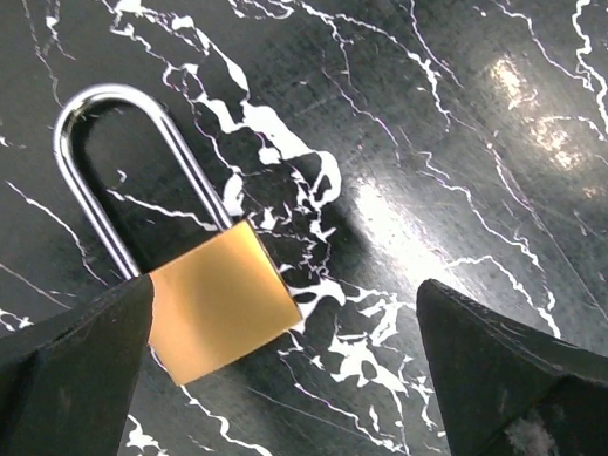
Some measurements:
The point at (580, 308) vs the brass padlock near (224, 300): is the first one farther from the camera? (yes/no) Yes
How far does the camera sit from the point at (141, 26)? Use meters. That's 0.169 m.
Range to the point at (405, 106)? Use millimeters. Depth: 182 mm.
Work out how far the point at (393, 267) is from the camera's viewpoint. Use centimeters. I'd estimate 19.1 cm.
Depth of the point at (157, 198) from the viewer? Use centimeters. That's 17.9 cm.
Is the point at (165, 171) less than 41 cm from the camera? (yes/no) Yes
